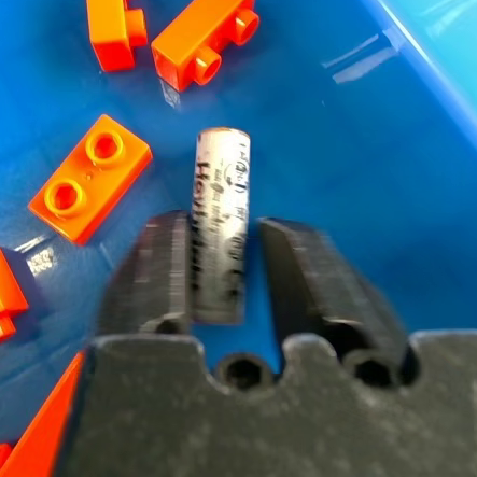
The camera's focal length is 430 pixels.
[request] From this vantage point, how far off is the orange block near <88, 183>? Roughly is fine. Spell it out.
[reply] eleven centimetres
[request] Tell me how far into the scene the silvery-grey battery near <223, 149> sits, measured from the camera. Roughly is fine. Spell it out.
[reply] eleven centimetres
[request] i wonder if the orange block near <88, 183> is wider than 3 centimetres
Write 1 for yes and 0 for no.
[reply] 0
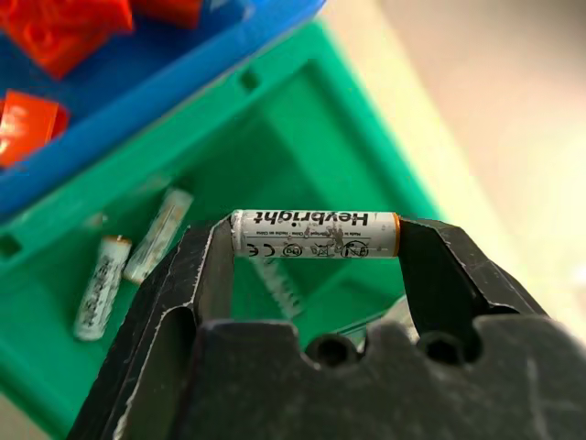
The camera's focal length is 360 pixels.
[request] From this vantage point, how far off is the orange block near <31, 121>? Roughly is fine. Spell it out.
[reply] fourteen centimetres
[request] Tell me how far into the scene the silvery-grey battery near <263, 234> sits, measured from the camera. Roughly is fine. Spell it out.
[reply] ten centimetres
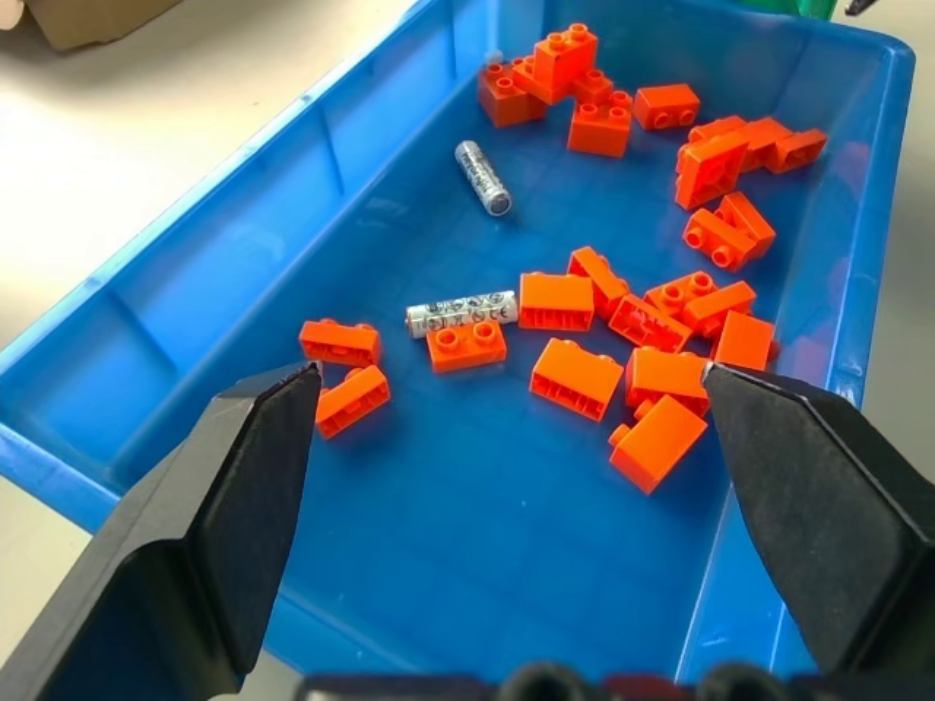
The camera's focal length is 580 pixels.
[request] From this vantage point, how far off is the orange block near <576, 378>? Roughly is fine. Spell it out.
[reply] twenty-one centimetres
[request] Tell me how far into the scene the silvery-grey battery near <494, 197> sits, measured from the camera. Roughly is fine. Spell it out.
[reply] twenty-seven centimetres
